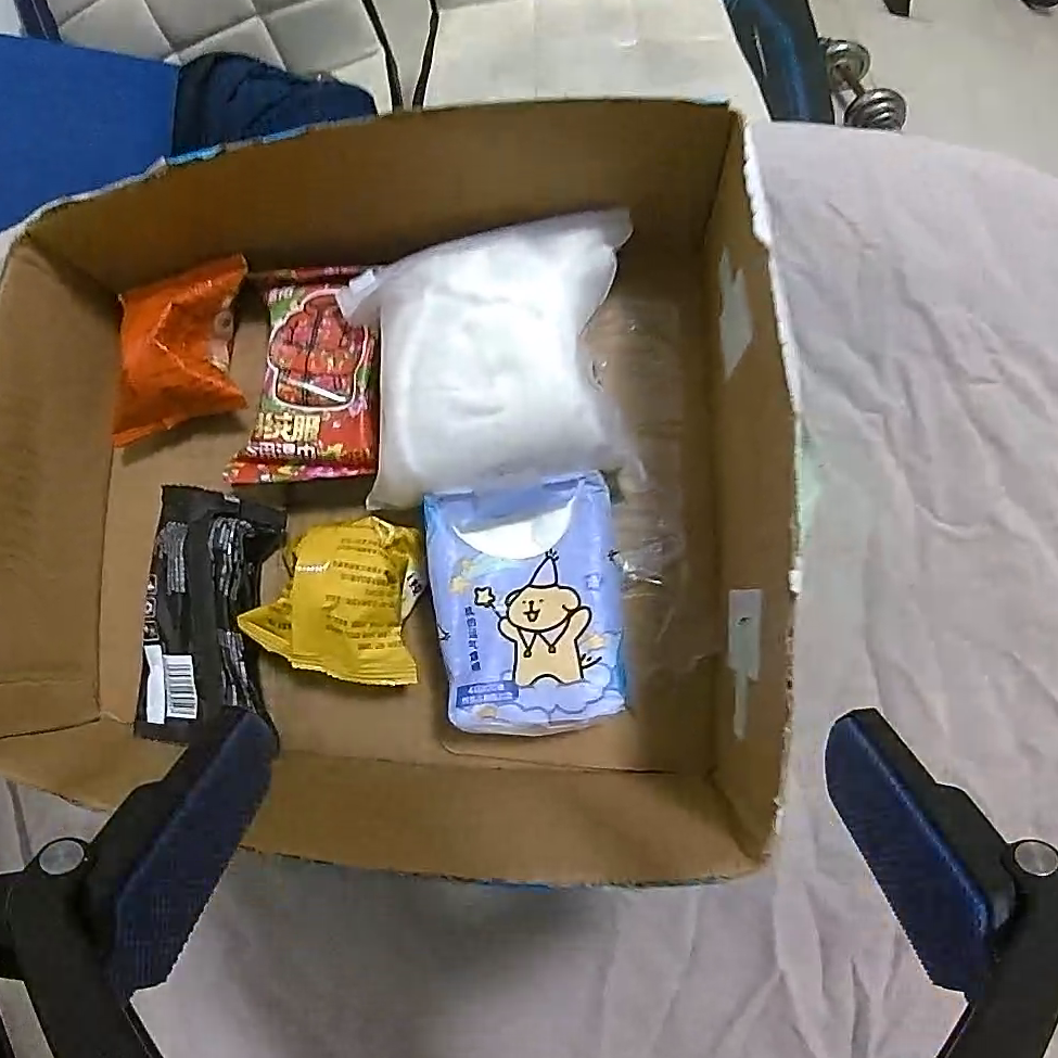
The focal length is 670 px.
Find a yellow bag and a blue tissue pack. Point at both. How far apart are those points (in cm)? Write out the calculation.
Yellow bag: pixel (355, 580), depth ≈ 24.6 cm
Blue tissue pack: pixel (524, 574), depth ≈ 25.3 cm
Offset in the image plane ≈ 6.4 cm
Depth offset = 25.3 - 24.6 = 0.7 cm
Total distance = √(offset in the image plane² + depth offset²) = √(6.4² + 0.7²) = 6.4 cm
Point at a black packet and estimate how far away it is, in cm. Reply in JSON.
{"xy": [216, 540], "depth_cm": 27.9}
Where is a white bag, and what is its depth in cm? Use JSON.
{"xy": [494, 393], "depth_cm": 23.7}
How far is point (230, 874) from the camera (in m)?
0.276
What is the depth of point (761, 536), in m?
0.207
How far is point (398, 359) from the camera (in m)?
0.246
